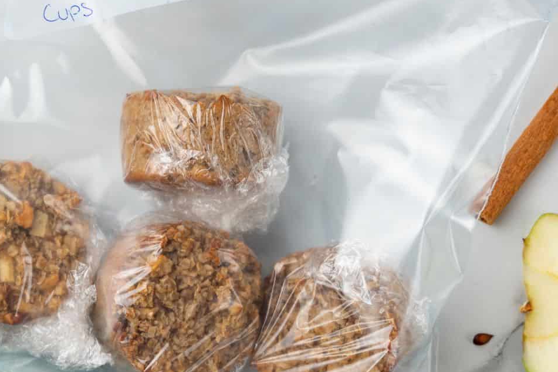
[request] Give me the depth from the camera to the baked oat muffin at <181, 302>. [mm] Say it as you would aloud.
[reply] Five hundred thirty-three millimetres
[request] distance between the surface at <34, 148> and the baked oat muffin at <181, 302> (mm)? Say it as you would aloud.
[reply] Eighty-eight millimetres
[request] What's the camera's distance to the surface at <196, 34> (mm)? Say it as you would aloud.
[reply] Five hundred seventy-two millimetres
